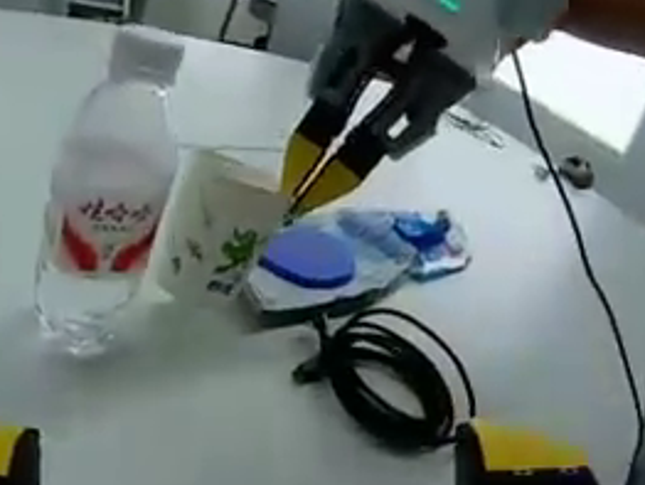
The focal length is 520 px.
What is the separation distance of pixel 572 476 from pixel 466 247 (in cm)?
57.5

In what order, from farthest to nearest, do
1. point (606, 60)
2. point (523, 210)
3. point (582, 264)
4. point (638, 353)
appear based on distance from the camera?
1. point (606, 60)
2. point (523, 210)
3. point (582, 264)
4. point (638, 353)

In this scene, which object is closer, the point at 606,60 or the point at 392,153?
the point at 392,153

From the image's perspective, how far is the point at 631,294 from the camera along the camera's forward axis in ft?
2.83

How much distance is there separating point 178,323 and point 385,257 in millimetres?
240

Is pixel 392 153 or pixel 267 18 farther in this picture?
pixel 267 18

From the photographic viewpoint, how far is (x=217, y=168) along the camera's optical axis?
276 mm

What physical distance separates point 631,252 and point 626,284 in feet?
1.25

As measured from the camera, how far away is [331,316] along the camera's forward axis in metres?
0.41

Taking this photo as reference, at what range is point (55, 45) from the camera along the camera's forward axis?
720 millimetres

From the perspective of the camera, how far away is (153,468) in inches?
8.89

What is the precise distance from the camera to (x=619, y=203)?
228.8 centimetres

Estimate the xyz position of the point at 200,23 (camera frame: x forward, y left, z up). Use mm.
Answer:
(3456, 859, 1594)

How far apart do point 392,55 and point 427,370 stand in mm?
225

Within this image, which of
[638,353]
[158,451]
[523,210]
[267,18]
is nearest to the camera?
[158,451]

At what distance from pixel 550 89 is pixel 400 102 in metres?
2.58

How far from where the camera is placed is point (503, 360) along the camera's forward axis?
1.512 feet

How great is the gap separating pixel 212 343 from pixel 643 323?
0.75m

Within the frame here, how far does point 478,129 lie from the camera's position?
72.59 inches

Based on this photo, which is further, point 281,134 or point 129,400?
point 281,134

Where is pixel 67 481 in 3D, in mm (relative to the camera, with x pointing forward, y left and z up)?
(196, 111, -111)

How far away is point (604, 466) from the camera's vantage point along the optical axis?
375 millimetres

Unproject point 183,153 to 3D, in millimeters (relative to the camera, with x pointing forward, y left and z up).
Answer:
(555, 154, 98)
